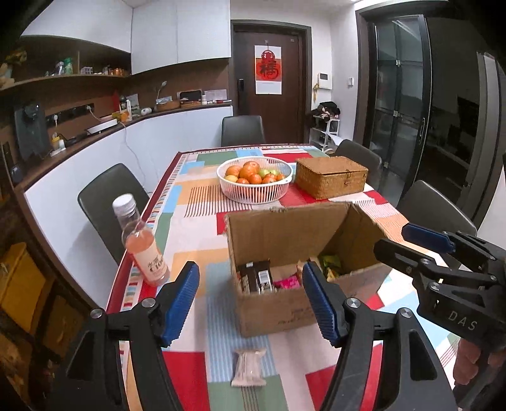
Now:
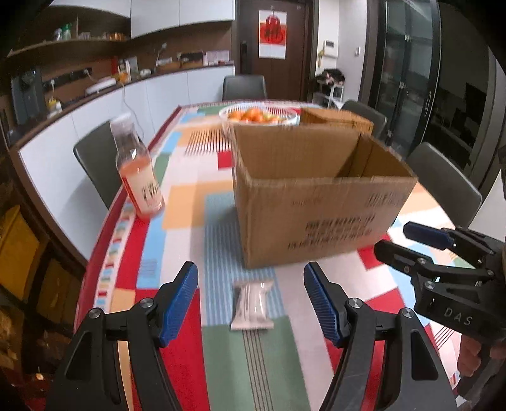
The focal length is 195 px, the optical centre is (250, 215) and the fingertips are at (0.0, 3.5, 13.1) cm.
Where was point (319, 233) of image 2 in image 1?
[304, 313]
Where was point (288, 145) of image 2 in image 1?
[279, 225]
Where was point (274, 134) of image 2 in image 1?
[266, 218]
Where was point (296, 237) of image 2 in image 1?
[284, 318]
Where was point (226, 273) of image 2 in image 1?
[227, 339]
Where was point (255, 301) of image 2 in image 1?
[251, 366]
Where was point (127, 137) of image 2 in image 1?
[131, 217]
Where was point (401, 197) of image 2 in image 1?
[382, 274]
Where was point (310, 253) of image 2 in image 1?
[298, 323]
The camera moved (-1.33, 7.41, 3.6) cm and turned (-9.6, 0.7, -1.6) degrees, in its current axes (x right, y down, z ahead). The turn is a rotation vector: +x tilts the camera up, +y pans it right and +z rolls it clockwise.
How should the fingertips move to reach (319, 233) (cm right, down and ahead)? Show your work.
Same point in image 1: (304, 313)
Lens distortion: too large to triangulate
Depth by eye ≈ 22.5 cm
Right of the camera ≈ 8.3 cm
Down from the camera ≈ 2.3 cm
Offset = (right, down, depth) - fingertips = (8.3, 2.3, 22.5) - (0.0, 3.5, 13.1) = (8.3, -1.2, 9.4) cm
Between the fingers? no
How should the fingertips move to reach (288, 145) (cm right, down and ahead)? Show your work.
Same point in image 1: (279, 225)
Lens distortion: too large to triangulate
Depth by eye ≈ 28.9 cm
Right of the camera ≈ 5.9 cm
Down from the camera ≈ -11.0 cm
Offset = (right, down, depth) - fingertips = (5.9, -11.0, 28.9) - (0.0, 3.5, 13.1) = (5.9, -14.5, 15.8) cm
Between the fingers? no
